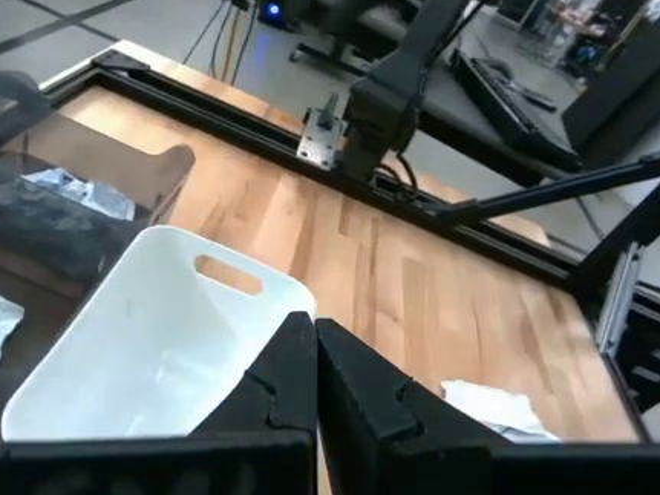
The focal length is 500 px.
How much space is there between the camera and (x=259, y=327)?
0.399 metres

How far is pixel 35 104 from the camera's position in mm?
442

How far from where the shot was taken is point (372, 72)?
0.605 metres

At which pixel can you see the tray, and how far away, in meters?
(155, 353), 0.363 meters

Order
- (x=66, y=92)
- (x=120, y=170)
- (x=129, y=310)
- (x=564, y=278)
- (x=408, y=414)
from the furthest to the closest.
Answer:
(x=564, y=278) > (x=66, y=92) > (x=120, y=170) > (x=129, y=310) > (x=408, y=414)

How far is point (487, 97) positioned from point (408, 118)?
49.8cm

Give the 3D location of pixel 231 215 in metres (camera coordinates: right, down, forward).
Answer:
(-0.109, -0.035, 0.540)

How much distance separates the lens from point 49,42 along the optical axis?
2.417m

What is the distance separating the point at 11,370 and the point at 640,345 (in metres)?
0.805

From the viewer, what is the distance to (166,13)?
10.631 feet

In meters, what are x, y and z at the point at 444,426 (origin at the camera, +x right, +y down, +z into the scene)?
(0.014, 0.022, 0.064)

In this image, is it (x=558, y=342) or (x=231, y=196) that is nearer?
(x=231, y=196)

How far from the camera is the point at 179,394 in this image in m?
0.348

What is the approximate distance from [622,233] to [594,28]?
4.893 m

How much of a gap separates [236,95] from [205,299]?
1.543ft

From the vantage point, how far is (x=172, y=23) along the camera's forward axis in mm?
3137

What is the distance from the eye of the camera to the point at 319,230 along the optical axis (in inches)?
23.23

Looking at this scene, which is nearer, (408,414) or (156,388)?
(408,414)
